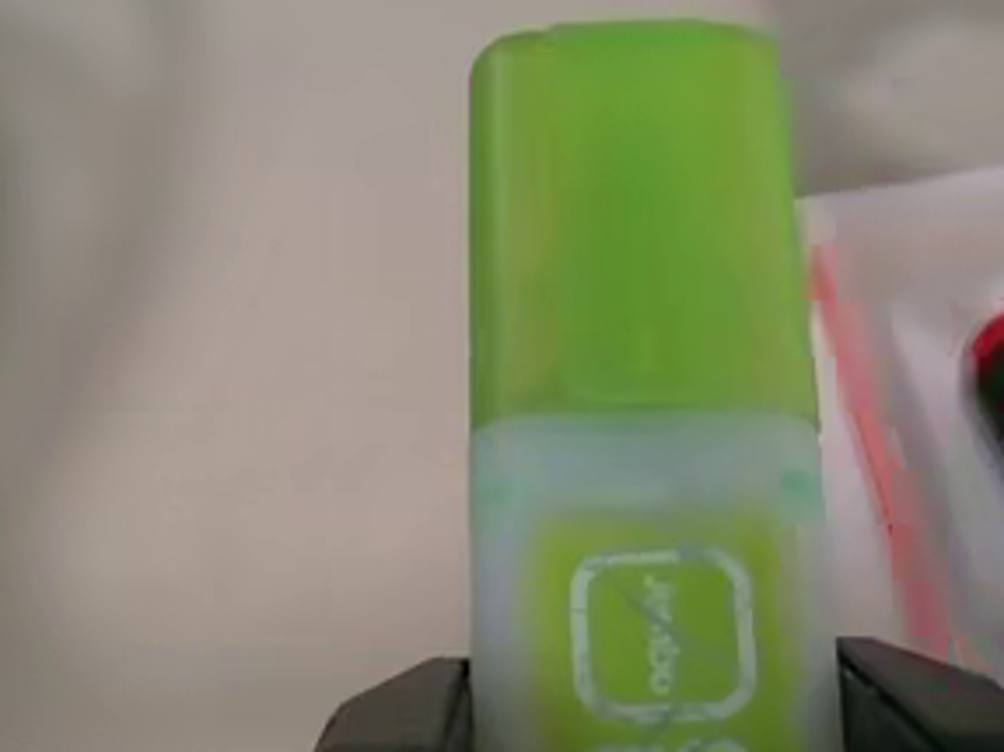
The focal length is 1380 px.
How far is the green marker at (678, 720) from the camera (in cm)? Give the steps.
Real span ≈ 2.2 cm
Endpoints: (481, 721), (831, 720)
Span in the image = √((831 − 481)² + (721 − 720)²) = 350 px
Distance from the camera = focal length × real span ÷ span in the image = 1380 × 2.2 ÷ 350 = 8.7 cm
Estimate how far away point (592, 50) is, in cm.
10.5
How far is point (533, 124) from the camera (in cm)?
10.2
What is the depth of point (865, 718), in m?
0.085
